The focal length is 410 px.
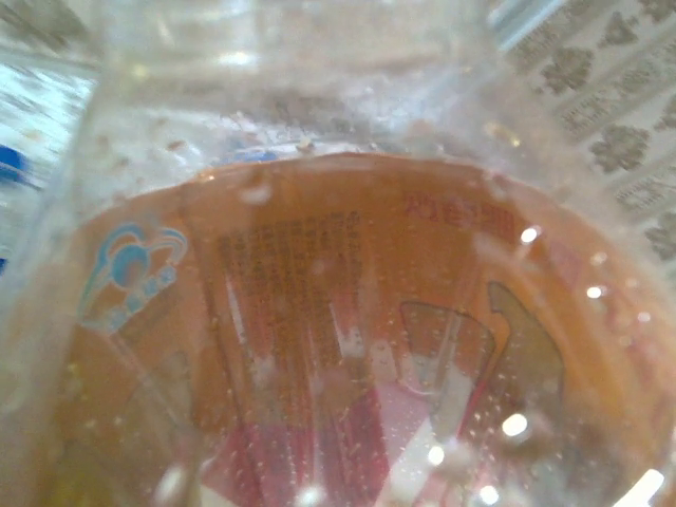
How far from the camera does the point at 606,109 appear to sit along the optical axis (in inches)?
22.55

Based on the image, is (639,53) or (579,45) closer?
(639,53)

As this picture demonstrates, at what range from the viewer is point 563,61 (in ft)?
1.985

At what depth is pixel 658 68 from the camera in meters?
0.530

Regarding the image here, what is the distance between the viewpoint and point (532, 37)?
631 millimetres

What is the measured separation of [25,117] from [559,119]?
66.1 cm

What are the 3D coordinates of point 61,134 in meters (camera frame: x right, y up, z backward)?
(-0.251, 0.107, -0.365)

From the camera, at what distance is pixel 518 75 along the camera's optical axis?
2.137ft

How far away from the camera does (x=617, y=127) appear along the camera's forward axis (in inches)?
22.27

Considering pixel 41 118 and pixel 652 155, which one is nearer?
pixel 41 118

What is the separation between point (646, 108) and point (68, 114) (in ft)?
2.241

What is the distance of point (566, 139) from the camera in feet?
2.004

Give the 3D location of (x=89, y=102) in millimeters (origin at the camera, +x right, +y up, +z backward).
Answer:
(-245, 147, -396)

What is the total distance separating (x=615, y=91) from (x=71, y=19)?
25.99 inches

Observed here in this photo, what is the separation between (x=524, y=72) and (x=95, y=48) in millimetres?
592

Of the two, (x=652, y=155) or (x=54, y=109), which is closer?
(x=54, y=109)

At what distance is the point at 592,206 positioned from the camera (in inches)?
23.37
